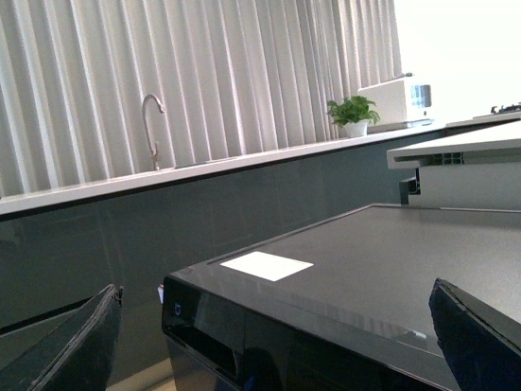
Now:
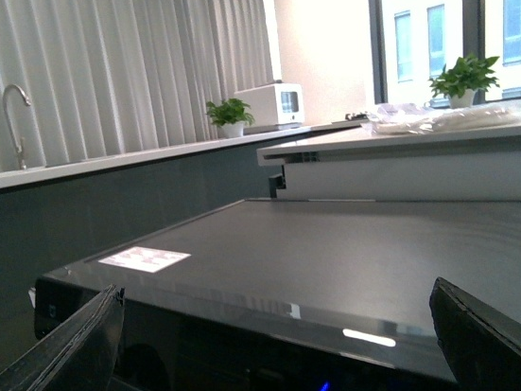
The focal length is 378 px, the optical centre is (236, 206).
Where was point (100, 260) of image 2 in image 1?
[222, 263]
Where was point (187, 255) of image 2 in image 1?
[309, 264]
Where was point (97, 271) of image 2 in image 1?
[218, 274]
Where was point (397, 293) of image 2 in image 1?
out of view
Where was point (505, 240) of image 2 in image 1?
out of view
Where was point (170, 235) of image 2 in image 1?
[291, 241]
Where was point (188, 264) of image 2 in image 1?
[309, 275]
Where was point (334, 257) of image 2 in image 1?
[486, 282]
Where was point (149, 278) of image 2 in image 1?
[267, 286]
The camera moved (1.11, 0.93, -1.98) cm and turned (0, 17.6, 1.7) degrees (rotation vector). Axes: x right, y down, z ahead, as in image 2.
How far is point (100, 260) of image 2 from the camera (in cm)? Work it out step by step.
In image 1: (222, 263)
Lens distortion: small
With the camera's turn undone = (222, 263) rotated by (0, -17.6, -1.7) degrees = (102, 269)
Parallax in y = 269 - 260 = 9 px, too small to triangulate
Depth by eye ~ 57.9 cm
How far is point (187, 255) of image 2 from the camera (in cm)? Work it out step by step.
In image 1: (309, 264)
Lens distortion: small
With the camera's turn undone = (309, 264) rotated by (0, -17.6, -1.7) degrees = (193, 263)
Parallax in y = 263 - 255 = 8 px, too small to triangulate
Depth by eye ~ 56.0 cm
